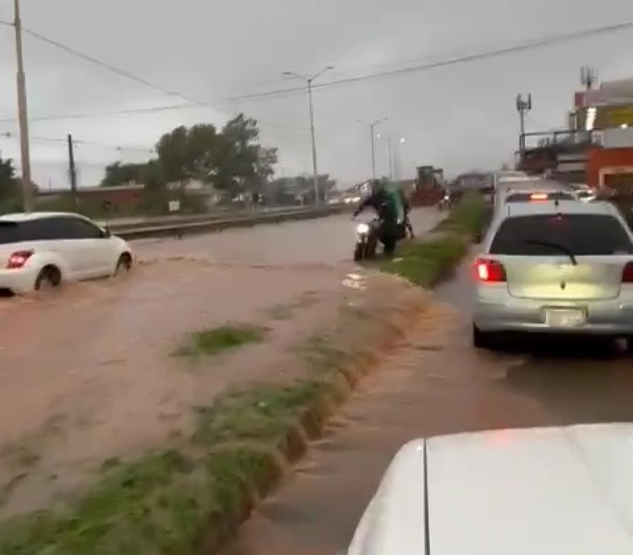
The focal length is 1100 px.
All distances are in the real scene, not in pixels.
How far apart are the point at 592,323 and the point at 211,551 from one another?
580cm

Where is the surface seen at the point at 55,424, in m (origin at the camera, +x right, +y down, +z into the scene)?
(-1.97, 1.11, 8.30)

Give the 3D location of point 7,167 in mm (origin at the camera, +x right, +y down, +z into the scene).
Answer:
(-19096, -6770, 67812)

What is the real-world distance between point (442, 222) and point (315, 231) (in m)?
7.87

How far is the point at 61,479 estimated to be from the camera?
6535 millimetres

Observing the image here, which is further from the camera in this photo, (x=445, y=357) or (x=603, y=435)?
(x=445, y=357)

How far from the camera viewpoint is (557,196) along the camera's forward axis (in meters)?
16.0

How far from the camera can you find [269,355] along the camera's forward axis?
1076cm

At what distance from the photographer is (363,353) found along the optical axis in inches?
433

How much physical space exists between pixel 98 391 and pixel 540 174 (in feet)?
209

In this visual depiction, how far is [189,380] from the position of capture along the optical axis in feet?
32.0

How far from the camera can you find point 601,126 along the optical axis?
63.8 m

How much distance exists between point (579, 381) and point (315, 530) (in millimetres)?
4511

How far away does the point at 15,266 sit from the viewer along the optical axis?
17.8 metres

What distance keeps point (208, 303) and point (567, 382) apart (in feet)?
26.9

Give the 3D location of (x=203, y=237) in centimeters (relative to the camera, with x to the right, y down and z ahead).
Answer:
(-420, -150, 4069)

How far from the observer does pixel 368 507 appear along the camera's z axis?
2758 millimetres

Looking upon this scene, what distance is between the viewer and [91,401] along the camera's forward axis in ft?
30.2

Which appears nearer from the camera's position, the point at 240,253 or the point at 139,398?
the point at 139,398

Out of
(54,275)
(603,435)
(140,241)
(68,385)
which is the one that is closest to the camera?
(603,435)

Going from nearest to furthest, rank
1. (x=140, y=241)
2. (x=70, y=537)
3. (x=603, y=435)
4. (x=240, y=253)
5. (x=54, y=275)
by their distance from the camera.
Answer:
(x=603, y=435) → (x=70, y=537) → (x=54, y=275) → (x=240, y=253) → (x=140, y=241)

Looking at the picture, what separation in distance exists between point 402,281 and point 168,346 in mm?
6337

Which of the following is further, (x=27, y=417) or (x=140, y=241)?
(x=140, y=241)
